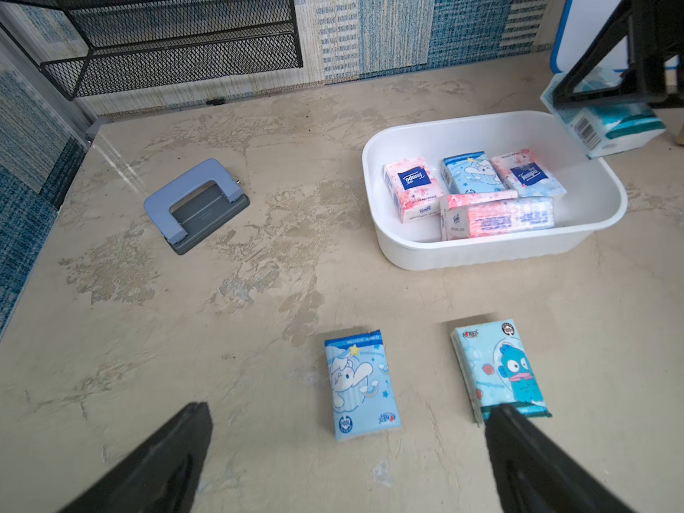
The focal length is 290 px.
Camera depth of the grey-blue plastic hole punch relative to the tissue pack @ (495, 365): farther.
In image terms, the vertical direction the tissue pack must move to reach the white storage box @ (591, 208) is up.
Compared with the tissue pack, the jaws are further to the left in the image.
Answer: to be horizontally centred in the photo, the white storage box @ (591, 208) moves left.
Since the grey-blue plastic hole punch won't move, the tissue pack must go to the left in the image to meet it.
Toward the grey-blue plastic hole punch, the tissue pack must move in the image in this vertical direction: up.
